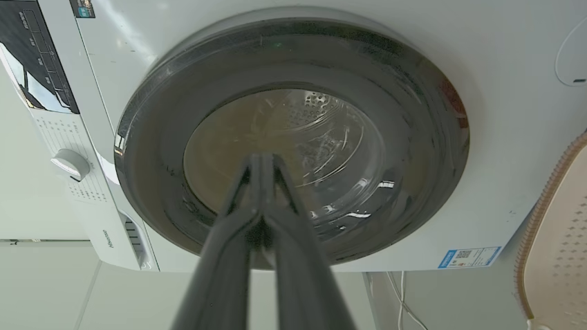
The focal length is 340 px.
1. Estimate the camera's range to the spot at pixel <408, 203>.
Its depth is about 56.7 centimetres.
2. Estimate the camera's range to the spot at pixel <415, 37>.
Its depth is about 41.0 centimetres.
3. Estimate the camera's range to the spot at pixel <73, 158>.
Its depth is about 48.7 centimetres.
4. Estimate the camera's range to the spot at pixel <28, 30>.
Its depth is about 36.0 centimetres.
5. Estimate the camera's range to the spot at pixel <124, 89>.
Its depth is about 41.9 centimetres.
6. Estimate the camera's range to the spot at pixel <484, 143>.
Its depth is about 53.8 centimetres.
